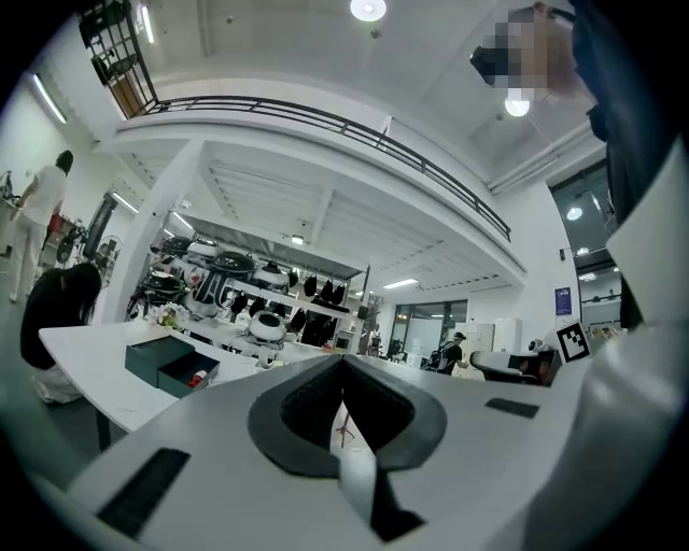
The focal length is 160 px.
From the lens, the point at (383, 220) is about 2.2 m away.
From the lens, the point at (384, 269) is about 4.0 m away.
From the lens, the point at (466, 298) is about 3.5 m away.
From the lens, the point at (341, 248) is about 3.5 m away.
From the lens, the point at (319, 255) is about 1.3 m away.
From the lens, the point at (482, 330) is about 2.5 m away.
The point at (245, 139) sits 1.2 m from the camera.
The direct distance between the point at (466, 298) and the point at (319, 255) works out to 4.0 m.
